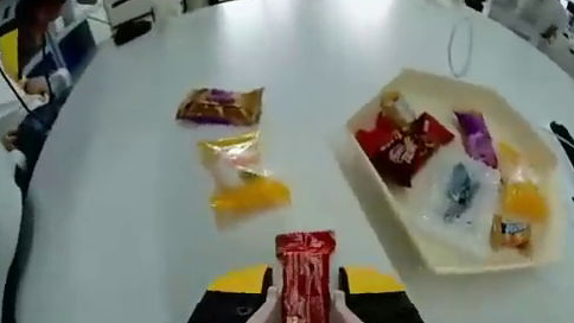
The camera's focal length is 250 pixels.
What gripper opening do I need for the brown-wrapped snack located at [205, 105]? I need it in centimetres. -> 3.2 centimetres
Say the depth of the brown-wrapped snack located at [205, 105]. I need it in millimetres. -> 215 millimetres
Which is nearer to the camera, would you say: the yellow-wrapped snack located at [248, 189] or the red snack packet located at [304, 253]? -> the red snack packet
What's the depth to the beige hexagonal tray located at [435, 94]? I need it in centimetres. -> 23.1 centimetres
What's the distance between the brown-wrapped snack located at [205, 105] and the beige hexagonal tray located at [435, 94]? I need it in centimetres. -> 22.7 centimetres
